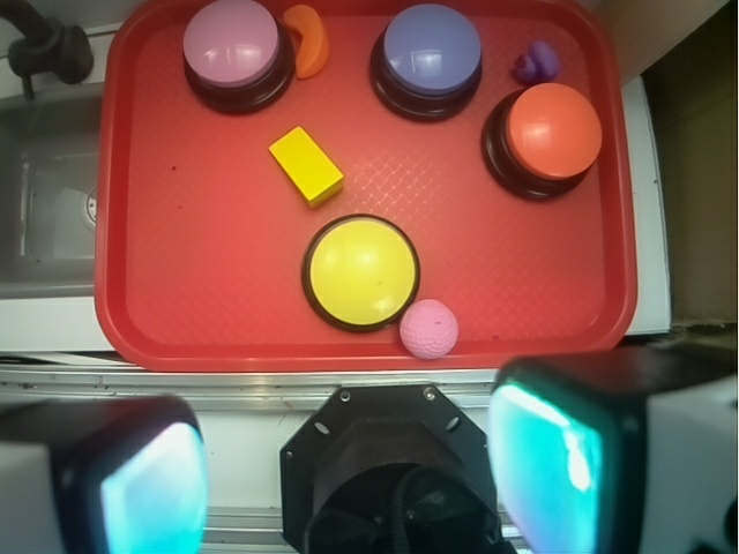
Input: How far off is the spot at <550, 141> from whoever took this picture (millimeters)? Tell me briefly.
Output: 261 mm.
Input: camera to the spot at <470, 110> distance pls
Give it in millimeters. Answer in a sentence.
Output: It's roughly 294 mm from the lens.
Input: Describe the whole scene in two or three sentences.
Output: A red tray with raised edges sits beside a grey sink with a dark tap. On it are pink, blue, orange and yellow domed buttons with dark bases, along with a yellow block, a pink textured ball, a curved orange piece and a small purple object. Dark gripper parts with glowing blue-green surfaces reach in from the bottom corners.
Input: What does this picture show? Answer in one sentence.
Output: A red tray seen from above holds four round domed buttons and a few small colorful objects, with parts of a gripper at the bottom of the view.
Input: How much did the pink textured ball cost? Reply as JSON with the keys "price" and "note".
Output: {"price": null, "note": "The price can't be told from the photo."}
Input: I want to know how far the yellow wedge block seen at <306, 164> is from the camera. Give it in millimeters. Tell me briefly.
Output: 274 mm, roughly.
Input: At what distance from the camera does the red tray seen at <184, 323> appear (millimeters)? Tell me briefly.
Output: Maybe 288 mm.
